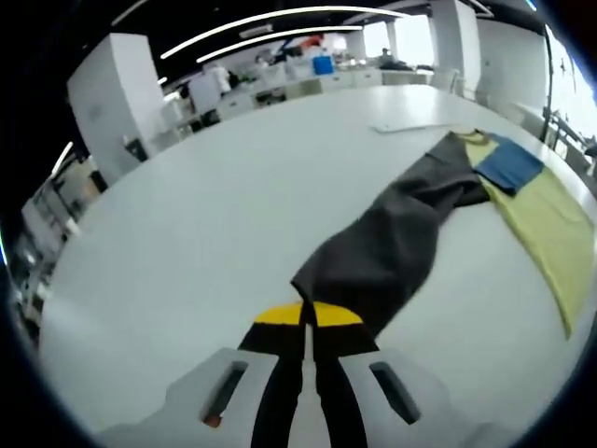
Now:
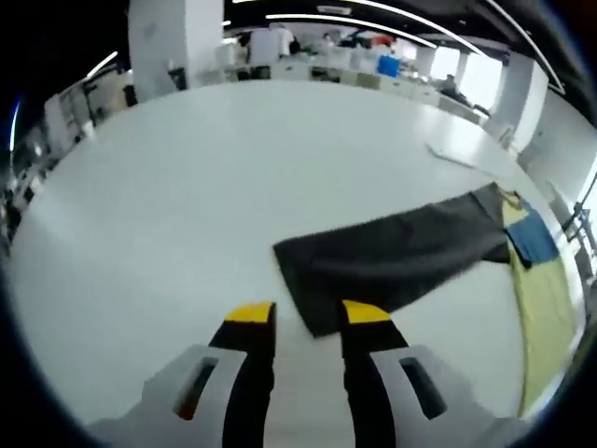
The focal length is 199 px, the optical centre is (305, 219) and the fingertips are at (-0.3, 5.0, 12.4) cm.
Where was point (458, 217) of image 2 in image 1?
[421, 181]
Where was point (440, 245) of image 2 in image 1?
[414, 211]
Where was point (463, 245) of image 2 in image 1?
[434, 202]
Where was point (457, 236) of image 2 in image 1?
[427, 197]
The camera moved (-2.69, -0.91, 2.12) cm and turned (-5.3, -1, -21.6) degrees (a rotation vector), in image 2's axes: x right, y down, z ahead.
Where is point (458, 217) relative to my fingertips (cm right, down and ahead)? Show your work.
In image 1: (421, 181)
Lens distortion: too large to triangulate
Estimated depth ≈ 20.2 cm
Right of the camera ≈ 19.8 cm
Down from the camera ≈ -0.3 cm
Offset = (right, down, depth) − fingertips = (19.8, -0.3, 20.2) − (-0.3, 5.0, 12.4) = (20.1, -5.3, 7.8) cm
If I closed now, would that point be between the fingertips? no
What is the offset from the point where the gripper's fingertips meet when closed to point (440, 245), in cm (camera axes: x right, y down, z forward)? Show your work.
In image 1: (414, 211)
Lens distortion: too large to triangulate
Estimated depth ≈ 17.2 cm
Right of the camera ≈ 14.1 cm
Down from the camera ≈ 2.6 cm
Offset = (right, down, depth) − fingertips = (14.1, 2.6, 17.2) − (-0.3, 5.0, 12.4) = (14.4, -2.4, 4.8) cm
If I closed now, would that point be between the fingertips? no
